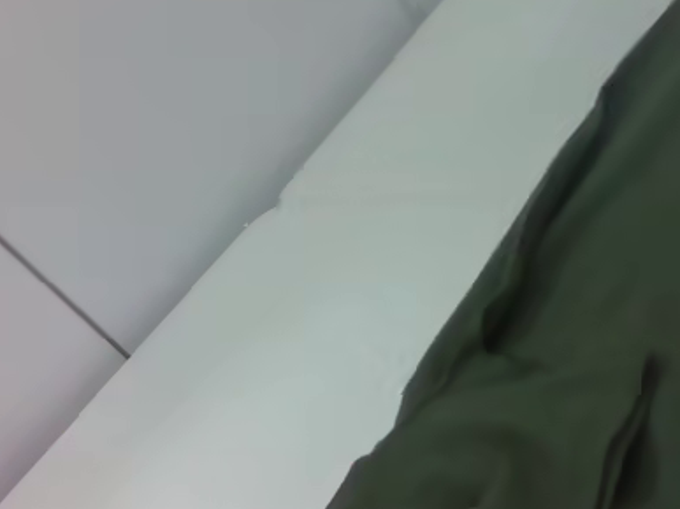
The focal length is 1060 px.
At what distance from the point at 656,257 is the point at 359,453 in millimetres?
167

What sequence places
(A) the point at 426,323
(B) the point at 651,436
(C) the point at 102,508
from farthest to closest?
(C) the point at 102,508, (A) the point at 426,323, (B) the point at 651,436

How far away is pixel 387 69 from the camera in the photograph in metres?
0.901

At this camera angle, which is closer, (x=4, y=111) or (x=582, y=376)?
(x=582, y=376)

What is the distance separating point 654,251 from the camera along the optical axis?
0.465 meters

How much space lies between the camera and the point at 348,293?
639 millimetres

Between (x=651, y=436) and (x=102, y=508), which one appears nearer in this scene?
(x=651, y=436)

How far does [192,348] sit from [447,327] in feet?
0.895

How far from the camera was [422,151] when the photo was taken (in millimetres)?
724

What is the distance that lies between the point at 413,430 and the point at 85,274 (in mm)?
420

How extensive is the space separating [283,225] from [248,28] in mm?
182

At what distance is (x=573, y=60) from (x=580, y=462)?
1.160 feet

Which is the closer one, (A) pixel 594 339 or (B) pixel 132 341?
(A) pixel 594 339

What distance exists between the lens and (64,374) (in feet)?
2.652

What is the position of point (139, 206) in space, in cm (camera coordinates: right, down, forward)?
(-15.3, -3.7, 83.3)

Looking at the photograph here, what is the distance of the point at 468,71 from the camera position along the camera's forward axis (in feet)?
2.561

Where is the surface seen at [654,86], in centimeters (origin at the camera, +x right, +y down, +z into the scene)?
(17.1, -9.2, 57.1)

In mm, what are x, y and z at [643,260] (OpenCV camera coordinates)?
(135, 3, 466)

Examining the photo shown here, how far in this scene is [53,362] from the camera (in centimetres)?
80.5

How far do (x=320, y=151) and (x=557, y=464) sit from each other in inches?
19.60

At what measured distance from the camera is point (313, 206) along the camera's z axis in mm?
781

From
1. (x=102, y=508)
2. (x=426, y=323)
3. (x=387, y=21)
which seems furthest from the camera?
(x=387, y=21)

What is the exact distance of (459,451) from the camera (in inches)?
17.07
